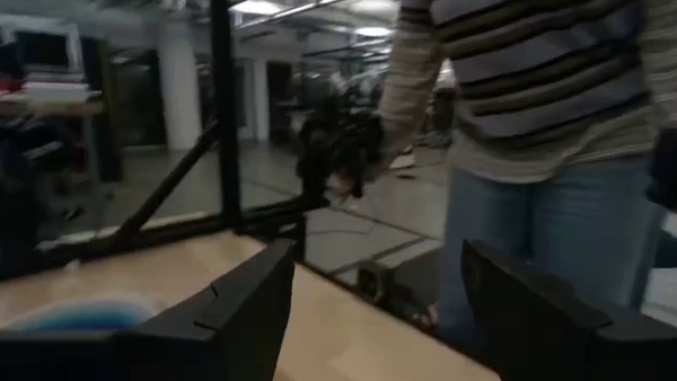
Question: depth of pixel (376,28)
In feet, please. Number only.
Answer: 18.1

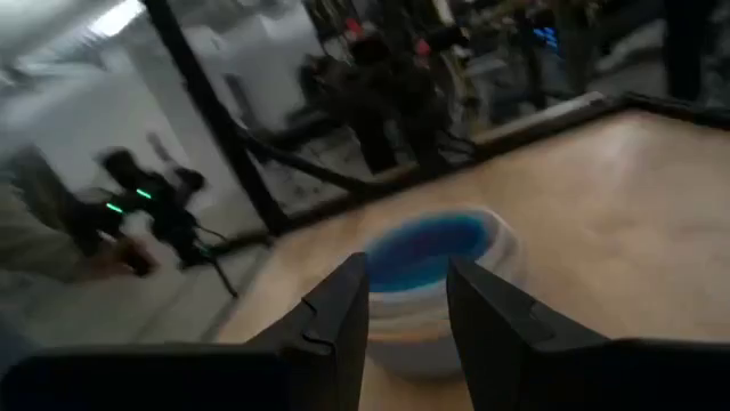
Question: depth of pixel (218,324)
In feet, please. Number only.
Answer: 1.9

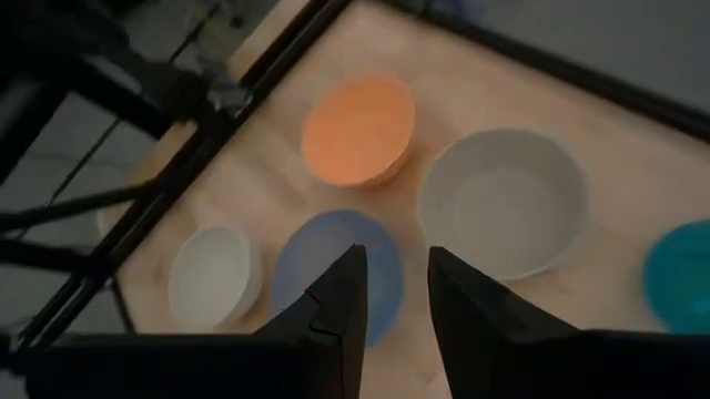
Question: depth of pixel (381,193)
In feet, please. Number only.
Answer: 1.7

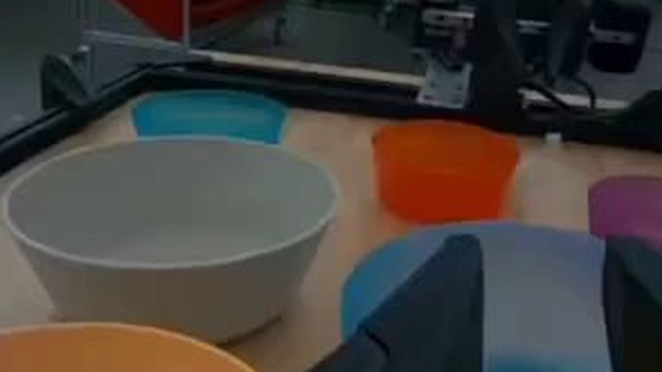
Question: depth of pixel (57,228)
In feet, please. Number only.
Answer: 1.5

